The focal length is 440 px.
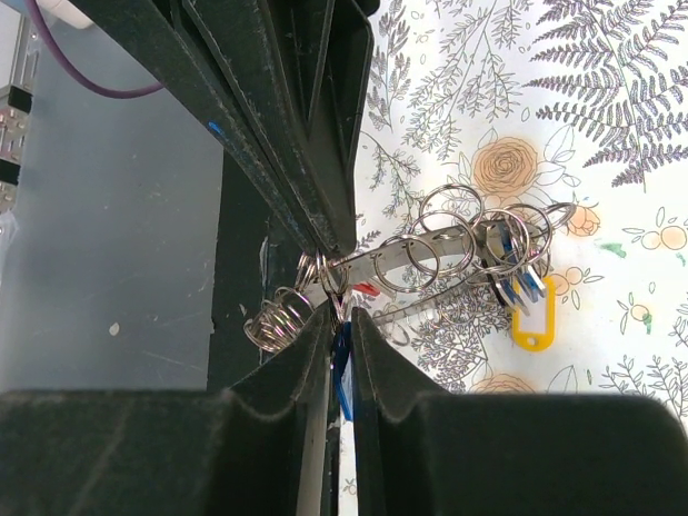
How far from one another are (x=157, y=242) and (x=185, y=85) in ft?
1.123

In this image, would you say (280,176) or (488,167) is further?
(488,167)

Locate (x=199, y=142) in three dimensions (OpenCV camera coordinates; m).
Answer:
(-0.139, -0.111, 0.420)

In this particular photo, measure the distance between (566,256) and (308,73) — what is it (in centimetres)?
19.3

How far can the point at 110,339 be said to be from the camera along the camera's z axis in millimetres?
430

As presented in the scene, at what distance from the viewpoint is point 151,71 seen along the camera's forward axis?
0.368ft

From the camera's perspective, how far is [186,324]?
383mm

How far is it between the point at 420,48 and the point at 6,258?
578 mm

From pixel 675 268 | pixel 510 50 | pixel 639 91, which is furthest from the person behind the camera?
pixel 510 50

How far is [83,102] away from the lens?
544 millimetres

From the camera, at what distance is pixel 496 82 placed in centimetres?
28.8

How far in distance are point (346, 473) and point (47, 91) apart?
2.080 feet

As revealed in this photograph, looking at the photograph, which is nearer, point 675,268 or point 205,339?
point 675,268

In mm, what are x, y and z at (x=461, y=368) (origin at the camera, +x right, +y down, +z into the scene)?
(72, 67, 264)

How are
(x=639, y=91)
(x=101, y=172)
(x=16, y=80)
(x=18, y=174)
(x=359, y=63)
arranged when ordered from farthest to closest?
(x=16, y=80)
(x=18, y=174)
(x=101, y=172)
(x=639, y=91)
(x=359, y=63)

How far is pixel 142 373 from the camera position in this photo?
399 mm

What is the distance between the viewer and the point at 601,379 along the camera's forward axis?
9.00 inches

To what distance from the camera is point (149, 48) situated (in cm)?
10.8

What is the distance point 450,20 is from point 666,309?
0.235 metres

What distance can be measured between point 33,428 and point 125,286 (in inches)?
17.68

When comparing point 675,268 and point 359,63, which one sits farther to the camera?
point 675,268

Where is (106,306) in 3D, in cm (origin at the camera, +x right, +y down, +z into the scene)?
(-24.4, 5.0, 44.5)

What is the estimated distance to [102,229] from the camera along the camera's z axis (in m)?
0.472
